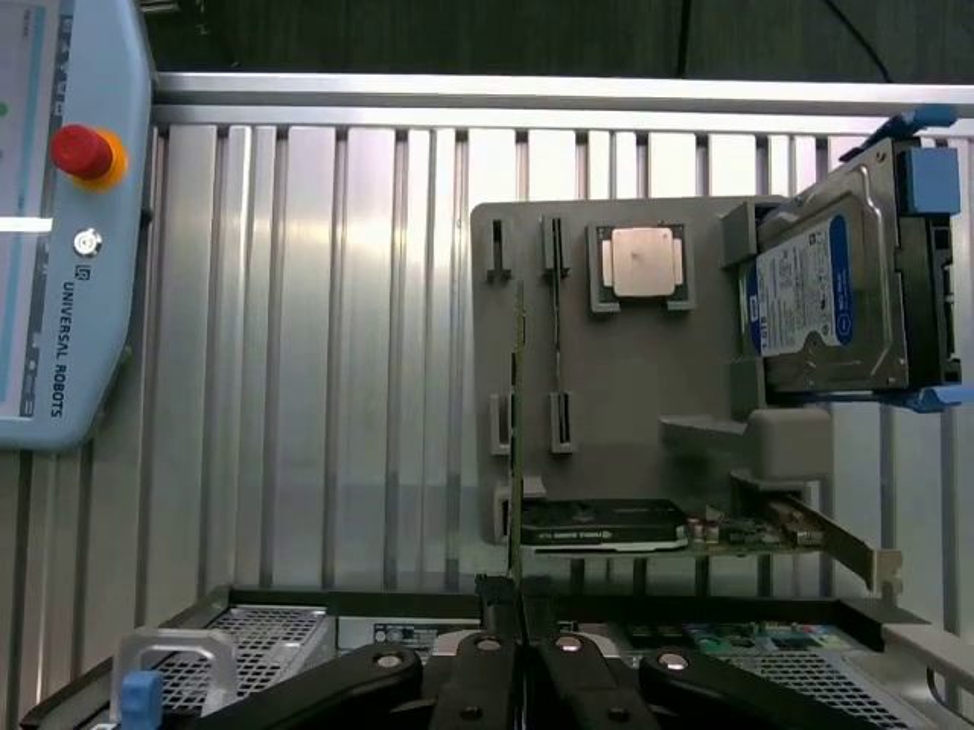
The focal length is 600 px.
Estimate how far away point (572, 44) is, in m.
1.274
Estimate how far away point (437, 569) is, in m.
0.378
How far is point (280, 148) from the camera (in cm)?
39.7
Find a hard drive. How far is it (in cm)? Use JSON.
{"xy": [846, 282], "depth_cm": 26.5}
